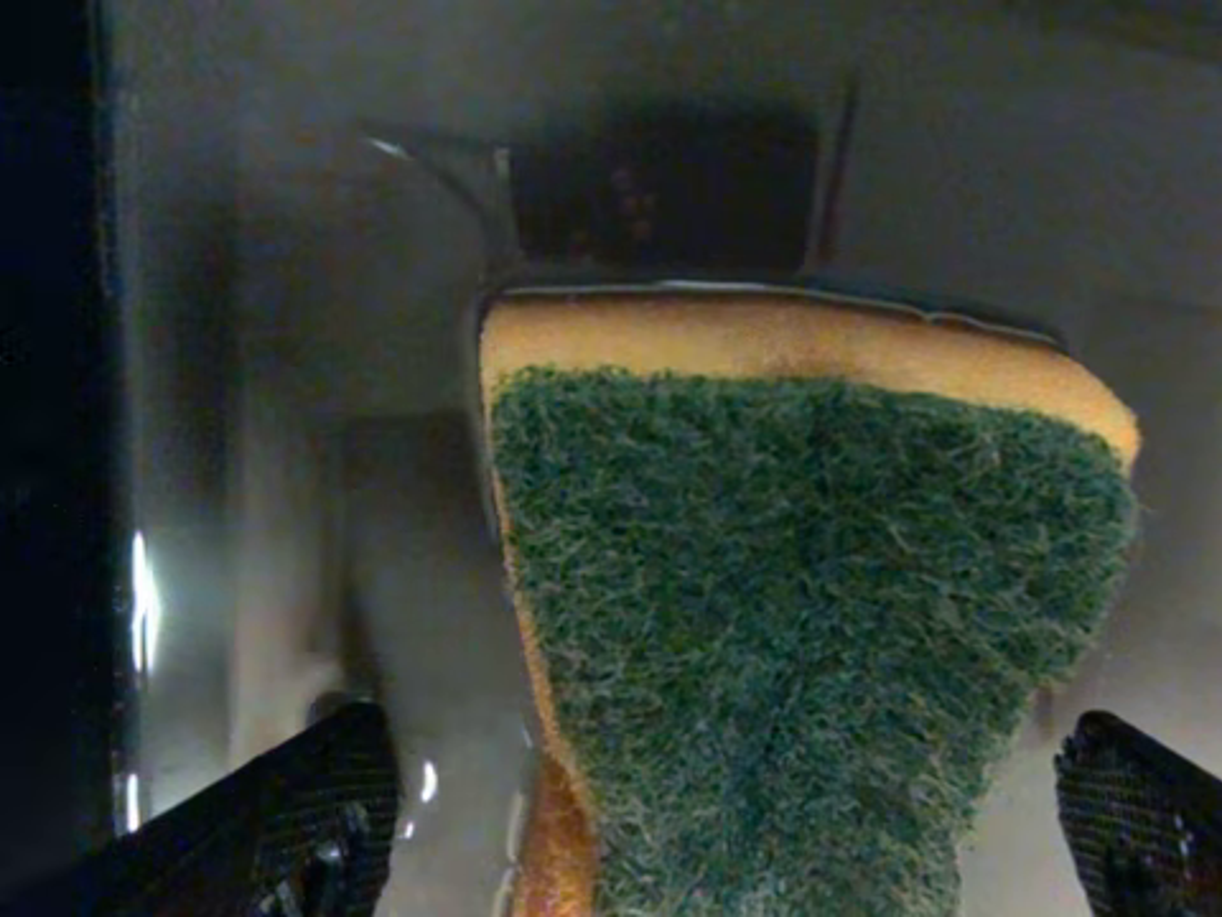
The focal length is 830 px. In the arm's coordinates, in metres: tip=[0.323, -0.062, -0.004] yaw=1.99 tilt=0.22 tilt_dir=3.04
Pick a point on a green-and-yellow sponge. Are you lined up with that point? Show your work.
Green-and-yellow sponge: pixel (800, 640)
Where the gripper would land: (720, 751)
Offset right in the picture ~ 0.007 m
Offset up in the picture ~ 0.020 m
Picture right, in the arm's axes = (cos(yaw), sin(yaw)) = (cos(1.99), sin(1.99)) = (-0.407, 0.913)
Picture up, in the arm's axes = (-sin(yaw), cos(yaw)) = (-0.913, -0.407)
Move = offset right * picture right + offset up * picture up = 0.007 * (-0.407, 0.913) + 0.020 * (-0.913, -0.407) = (-0.021, -0.002) m
New position = tip + move = (0.323, -0.062) + (-0.021, -0.002) = (0.302, -0.064) m
Length of the move = sqrt((-0.021)**2 + (-0.002)**2) = 0.021 m
Lined up (within 0.02 m)? 0.021 >= 0.02, so no
